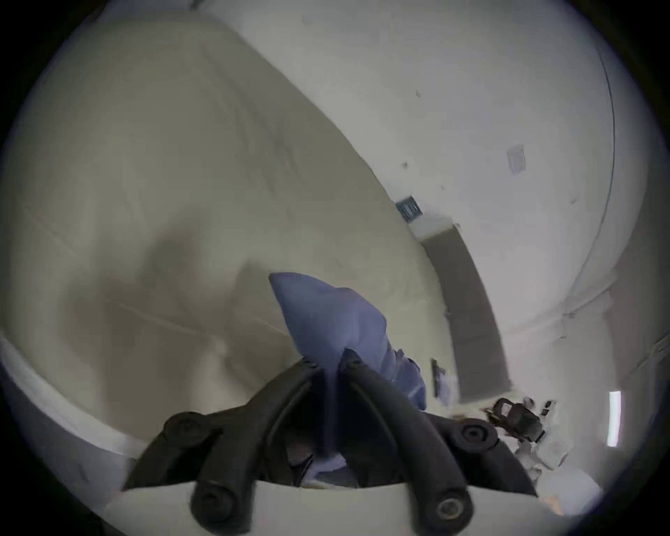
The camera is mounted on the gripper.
<question>the depth at the spot at pixel x=400, y=155?
A) 78.8 inches
B) 19.4 inches
C) 39.1 inches</question>
<answer>C</answer>
<question>Length of the straight line joining the spot at pixel x=466, y=191 and the spot at pixel x=452, y=341?
A) 18.7 inches
B) 39.1 inches
C) 81.7 inches
D) 9.0 inches</question>
<answer>B</answer>
<question>Distance of the spot at pixel x=466, y=191 from camera < 80 inches?
A) No
B) Yes</question>
<answer>B</answer>
